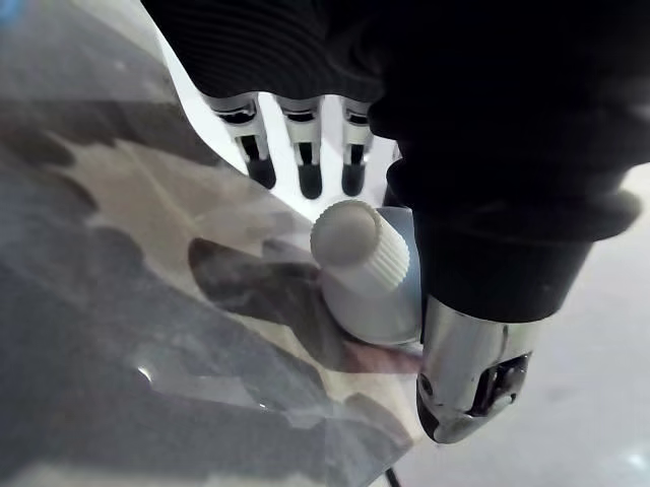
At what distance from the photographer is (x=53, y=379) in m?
0.114

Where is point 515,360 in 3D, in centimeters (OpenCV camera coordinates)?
(6.6, 3.9, 11.2)

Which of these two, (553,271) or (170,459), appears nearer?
(553,271)

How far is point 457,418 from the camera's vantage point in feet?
0.496

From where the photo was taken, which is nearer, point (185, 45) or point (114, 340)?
point (185, 45)

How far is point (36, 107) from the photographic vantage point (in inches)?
5.81

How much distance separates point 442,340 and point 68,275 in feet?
0.519

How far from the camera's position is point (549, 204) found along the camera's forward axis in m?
0.065

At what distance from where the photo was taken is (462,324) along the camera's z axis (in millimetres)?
103

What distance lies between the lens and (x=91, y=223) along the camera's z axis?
5.79 inches

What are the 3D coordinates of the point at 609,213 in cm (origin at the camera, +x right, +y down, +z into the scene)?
(5.9, -0.8, 6.6)

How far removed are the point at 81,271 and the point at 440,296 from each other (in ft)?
0.498

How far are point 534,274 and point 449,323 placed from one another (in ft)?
0.112

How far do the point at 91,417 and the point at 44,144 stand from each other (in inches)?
4.99

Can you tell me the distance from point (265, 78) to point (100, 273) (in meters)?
0.119

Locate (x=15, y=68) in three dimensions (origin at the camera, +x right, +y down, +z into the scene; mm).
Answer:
(-156, -90, 147)

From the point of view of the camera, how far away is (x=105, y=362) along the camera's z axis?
0.127m

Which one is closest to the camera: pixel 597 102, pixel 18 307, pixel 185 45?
pixel 597 102

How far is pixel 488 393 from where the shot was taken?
142 millimetres

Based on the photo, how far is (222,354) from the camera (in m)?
0.153

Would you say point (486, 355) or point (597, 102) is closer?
point (597, 102)

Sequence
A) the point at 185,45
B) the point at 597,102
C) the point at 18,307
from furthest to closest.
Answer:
the point at 18,307
the point at 185,45
the point at 597,102
